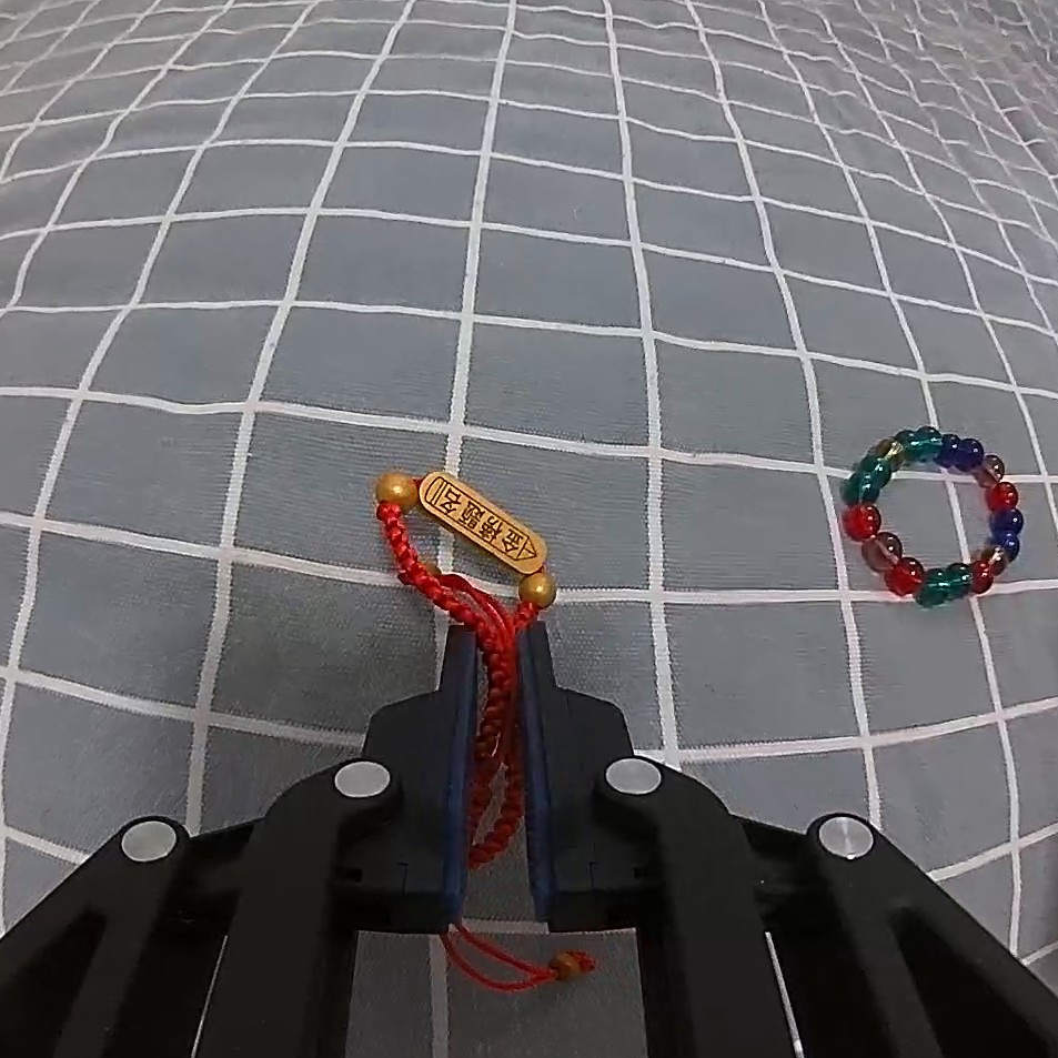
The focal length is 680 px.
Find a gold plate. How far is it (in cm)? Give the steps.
Pixel: (444, 497)
Endpoints: (422, 481), (542, 565)
Apparent span = √((542 - 422)² + (565 - 481)²) = 146 px
Actual span ≈ 3.1 cm
Depth = focal length · actual span / apparent span = 680 · 3.1 / 146 = 14.4 cm
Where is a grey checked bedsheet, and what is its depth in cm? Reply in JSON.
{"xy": [272, 142], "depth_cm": 20.7}
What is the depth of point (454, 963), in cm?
10.9
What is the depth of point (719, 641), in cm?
14.4
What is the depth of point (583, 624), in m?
0.143
